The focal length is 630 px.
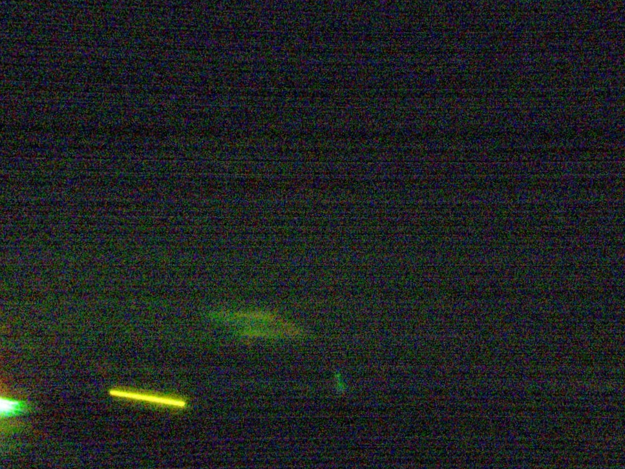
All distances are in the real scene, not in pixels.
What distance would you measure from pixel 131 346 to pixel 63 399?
1.14 m

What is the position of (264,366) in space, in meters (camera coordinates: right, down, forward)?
(-0.20, 0.56, 2.86)

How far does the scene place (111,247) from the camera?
3687 mm

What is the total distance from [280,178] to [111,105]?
1.31m

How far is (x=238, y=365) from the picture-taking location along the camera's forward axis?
9.70 feet

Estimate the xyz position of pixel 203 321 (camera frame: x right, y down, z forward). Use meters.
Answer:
(-0.51, 0.41, 3.19)

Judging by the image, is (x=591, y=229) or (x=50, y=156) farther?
(x=50, y=156)

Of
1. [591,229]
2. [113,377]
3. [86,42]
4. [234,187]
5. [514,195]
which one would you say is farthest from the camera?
[86,42]

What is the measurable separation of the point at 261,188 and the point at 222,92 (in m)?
0.51

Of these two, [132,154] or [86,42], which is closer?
[132,154]

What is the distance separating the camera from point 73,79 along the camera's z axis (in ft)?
13.1

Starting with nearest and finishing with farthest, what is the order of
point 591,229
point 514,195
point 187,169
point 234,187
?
point 591,229
point 514,195
point 234,187
point 187,169

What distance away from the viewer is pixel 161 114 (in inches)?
135

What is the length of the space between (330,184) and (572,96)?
3.50ft

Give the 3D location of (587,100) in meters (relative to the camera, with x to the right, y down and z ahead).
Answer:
(0.90, -0.43, 2.00)

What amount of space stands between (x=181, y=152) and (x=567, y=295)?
2073 mm

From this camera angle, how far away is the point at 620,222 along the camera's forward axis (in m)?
1.90

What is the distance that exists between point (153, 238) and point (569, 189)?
2.20 m

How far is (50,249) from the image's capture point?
162 inches

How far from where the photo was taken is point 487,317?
2.18 metres

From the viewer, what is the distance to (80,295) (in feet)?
12.8

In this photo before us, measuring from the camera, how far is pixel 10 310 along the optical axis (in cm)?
441
